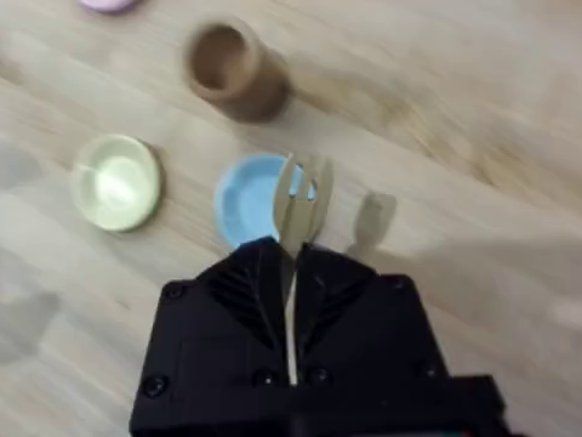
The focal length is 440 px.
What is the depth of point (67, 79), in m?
0.393
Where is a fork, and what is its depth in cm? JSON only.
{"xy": [301, 206], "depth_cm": 19.7}
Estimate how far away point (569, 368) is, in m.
0.282
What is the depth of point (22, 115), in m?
0.403
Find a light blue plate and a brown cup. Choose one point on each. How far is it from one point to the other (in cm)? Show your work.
Light blue plate: at (247, 181), depth ≈ 33.9 cm
Brown cup: at (237, 77), depth ≈ 32.1 cm
Offset in the image plane ≈ 7.5 cm
Depth offset = 33.9 - 32.1 = 1.8 cm
Straight-line distance = √(offset in the image plane² + depth offset²) = √(7.5² + 1.8²) = 7.7 cm
